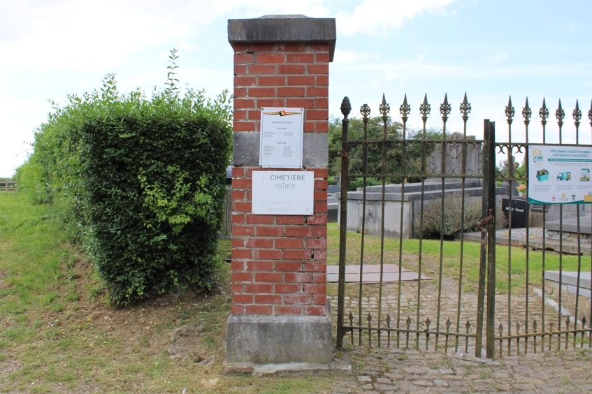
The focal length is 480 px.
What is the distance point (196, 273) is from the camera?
5366mm

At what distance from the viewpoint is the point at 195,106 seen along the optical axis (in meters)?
5.22

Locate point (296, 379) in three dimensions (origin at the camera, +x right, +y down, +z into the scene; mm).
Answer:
(0, 1406, 3644)

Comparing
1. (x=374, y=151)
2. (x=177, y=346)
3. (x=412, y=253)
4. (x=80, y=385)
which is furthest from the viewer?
(x=374, y=151)

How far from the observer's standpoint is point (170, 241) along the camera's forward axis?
16.7 feet

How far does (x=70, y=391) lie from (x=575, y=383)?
3.85 metres

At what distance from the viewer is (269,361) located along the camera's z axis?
3.77m

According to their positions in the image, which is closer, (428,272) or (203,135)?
(203,135)

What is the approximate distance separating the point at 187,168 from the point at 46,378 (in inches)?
91.9

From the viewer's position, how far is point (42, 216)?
8420 mm

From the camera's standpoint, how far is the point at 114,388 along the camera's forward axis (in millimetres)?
3564

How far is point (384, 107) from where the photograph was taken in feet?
12.8

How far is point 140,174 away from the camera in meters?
4.86

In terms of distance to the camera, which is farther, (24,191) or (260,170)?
(24,191)

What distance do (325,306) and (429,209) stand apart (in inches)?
339

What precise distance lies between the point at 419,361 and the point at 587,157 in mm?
2330

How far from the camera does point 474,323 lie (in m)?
5.19

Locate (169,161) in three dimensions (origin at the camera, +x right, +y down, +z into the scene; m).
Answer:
(-1.32, -0.38, 4.97)

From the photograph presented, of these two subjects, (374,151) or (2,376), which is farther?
(374,151)

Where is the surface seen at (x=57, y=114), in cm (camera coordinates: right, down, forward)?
(-314, -109, 624)

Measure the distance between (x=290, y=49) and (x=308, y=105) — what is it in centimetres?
45

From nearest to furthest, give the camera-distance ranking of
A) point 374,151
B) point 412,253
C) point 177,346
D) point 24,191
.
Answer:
point 177,346
point 412,253
point 24,191
point 374,151

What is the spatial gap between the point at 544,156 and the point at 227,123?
3.15 meters
